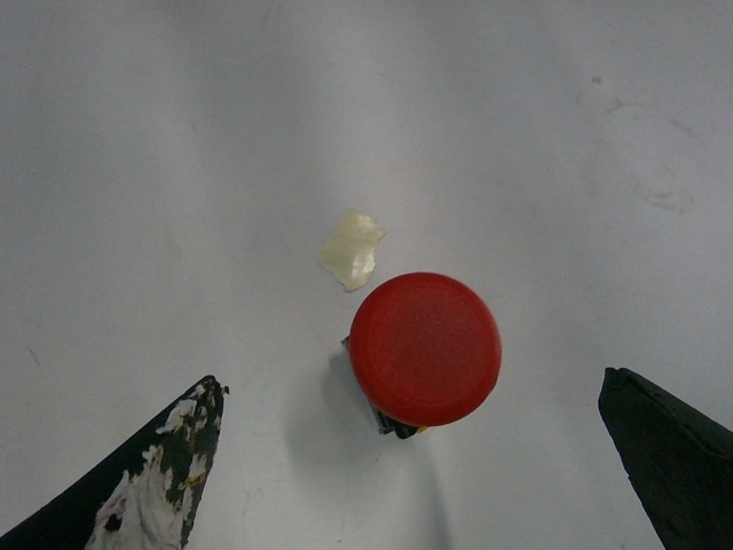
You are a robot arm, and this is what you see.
(1) width check, the pale yellowish scrap at pixel 352,250 vs 2 inches: is it wider
Solution: No
(2) I need the width of the button at pixel 425,348. Use inches. Answer in a sentence.
Solution: The breadth of the button at pixel 425,348 is about 1.4 inches.
(3) Depth-wise, the button at pixel 425,348 or the white table at pixel 171,172: which comes first? Answer in a sentence.
Solution: Weighing the button at pixel 425,348 against the white table at pixel 171,172 for camera distance, the nearer is the button.
(4) In the actual world, the white table at pixel 171,172 is how far from the pale yellowish scrap at pixel 352,250, in inches? Answer in a sentence.
Solution: The vector from the white table at pixel 171,172 to the pale yellowish scrap at pixel 352,250 has a length of 3.3 inches.
